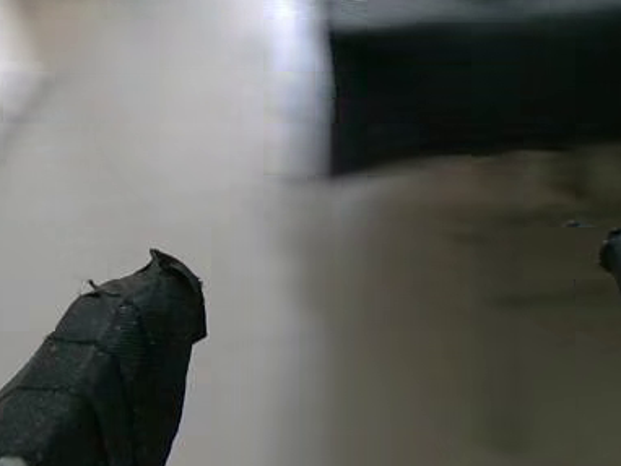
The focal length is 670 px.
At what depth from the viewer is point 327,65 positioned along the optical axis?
489 millimetres

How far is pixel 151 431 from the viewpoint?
0.087 meters

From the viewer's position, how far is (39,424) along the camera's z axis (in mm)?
67

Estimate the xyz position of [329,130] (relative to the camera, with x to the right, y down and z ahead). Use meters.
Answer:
(0.015, -0.081, 0.518)

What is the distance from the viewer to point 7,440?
65mm

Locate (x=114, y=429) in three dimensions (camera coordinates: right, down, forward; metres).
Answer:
(-0.022, 0.022, 0.076)

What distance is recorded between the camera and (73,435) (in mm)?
69

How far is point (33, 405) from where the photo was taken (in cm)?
6.9

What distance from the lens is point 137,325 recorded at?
3.26 inches

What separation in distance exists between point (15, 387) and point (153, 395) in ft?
0.064

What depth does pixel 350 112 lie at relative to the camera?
50.9cm

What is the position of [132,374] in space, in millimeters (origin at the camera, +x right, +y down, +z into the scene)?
(-21, 17, 80)

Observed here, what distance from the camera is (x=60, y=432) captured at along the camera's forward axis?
67mm
